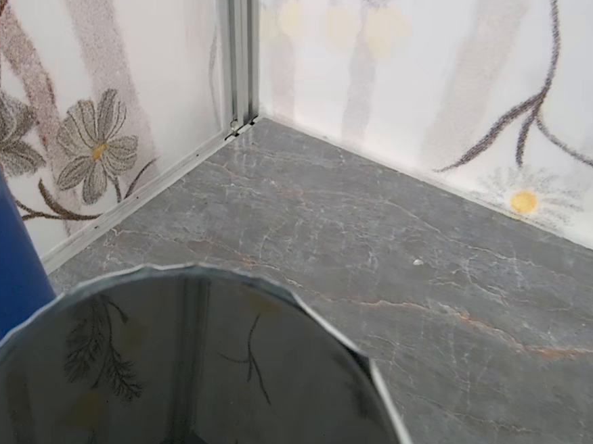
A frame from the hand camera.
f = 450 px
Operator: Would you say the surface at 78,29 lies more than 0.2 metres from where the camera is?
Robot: yes
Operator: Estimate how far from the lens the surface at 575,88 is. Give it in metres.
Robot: It's about 0.399 metres away.
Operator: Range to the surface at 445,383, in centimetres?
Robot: The depth is 31.0 centimetres.
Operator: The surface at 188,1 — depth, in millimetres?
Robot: 455 millimetres from the camera.
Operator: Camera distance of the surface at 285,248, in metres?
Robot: The depth is 0.376 metres.
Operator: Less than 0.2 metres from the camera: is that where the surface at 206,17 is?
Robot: no
